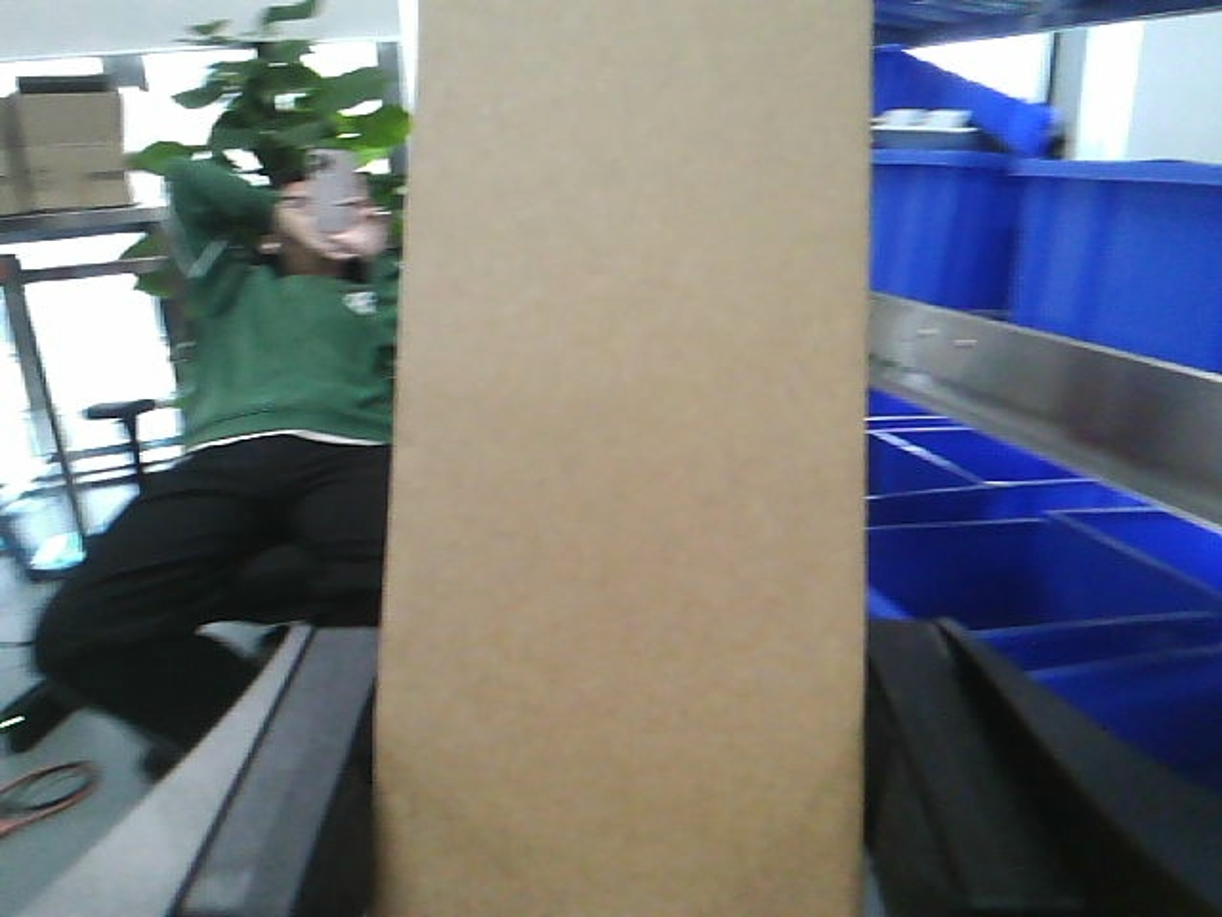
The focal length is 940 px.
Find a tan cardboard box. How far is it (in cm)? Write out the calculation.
Position in the image: (631, 383)
Edges: (396, 456), (864, 461)
Span in the image = √((864 - 396)² + (461 - 456)²) = 468 px
Physical span ≈ 4.5 cm
Depth = focal length · physical span / span in the image = 940 · 4.5 / 468 = 9.0 cm
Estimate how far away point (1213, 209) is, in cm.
67.8
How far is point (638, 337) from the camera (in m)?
0.091
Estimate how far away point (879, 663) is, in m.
0.094
